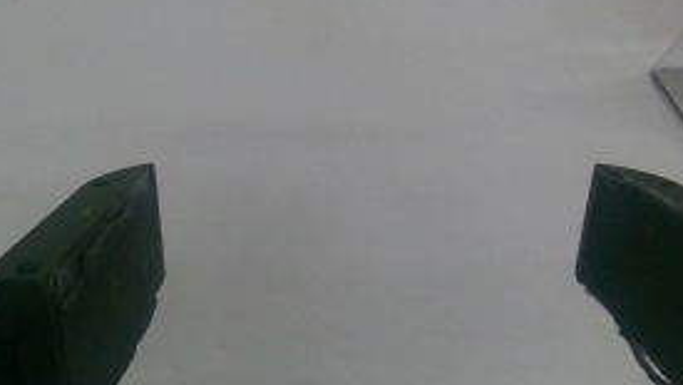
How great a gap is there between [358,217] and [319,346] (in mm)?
46

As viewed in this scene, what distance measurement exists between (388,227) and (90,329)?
11.9 centimetres

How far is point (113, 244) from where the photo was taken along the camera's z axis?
7.6 centimetres

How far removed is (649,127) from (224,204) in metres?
0.18

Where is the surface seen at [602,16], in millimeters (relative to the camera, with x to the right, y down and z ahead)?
(128, -87, 270)

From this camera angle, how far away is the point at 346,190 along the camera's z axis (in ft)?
0.60

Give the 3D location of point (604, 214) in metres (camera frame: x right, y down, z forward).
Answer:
(0.046, 0.004, 0.096)

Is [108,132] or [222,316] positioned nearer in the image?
[222,316]

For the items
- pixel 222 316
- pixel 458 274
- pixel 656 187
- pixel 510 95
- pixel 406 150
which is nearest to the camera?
pixel 656 187

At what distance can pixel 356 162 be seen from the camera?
0.19 m

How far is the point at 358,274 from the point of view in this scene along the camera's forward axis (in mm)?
167

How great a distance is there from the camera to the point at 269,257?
6.50 inches

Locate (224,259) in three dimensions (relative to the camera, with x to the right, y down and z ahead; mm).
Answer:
(-35, 20, 162)

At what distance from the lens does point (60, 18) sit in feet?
0.68

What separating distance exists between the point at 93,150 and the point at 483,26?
17.7 centimetres

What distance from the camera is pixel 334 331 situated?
156mm

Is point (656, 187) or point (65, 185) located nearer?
point (656, 187)

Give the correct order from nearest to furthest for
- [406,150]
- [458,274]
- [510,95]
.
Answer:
[458,274] → [406,150] → [510,95]

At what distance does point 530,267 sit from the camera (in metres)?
0.18

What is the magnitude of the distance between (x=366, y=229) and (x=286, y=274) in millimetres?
31

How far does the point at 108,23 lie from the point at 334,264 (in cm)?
13.5

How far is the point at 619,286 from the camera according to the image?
0.09 meters

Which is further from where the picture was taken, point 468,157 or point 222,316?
point 468,157
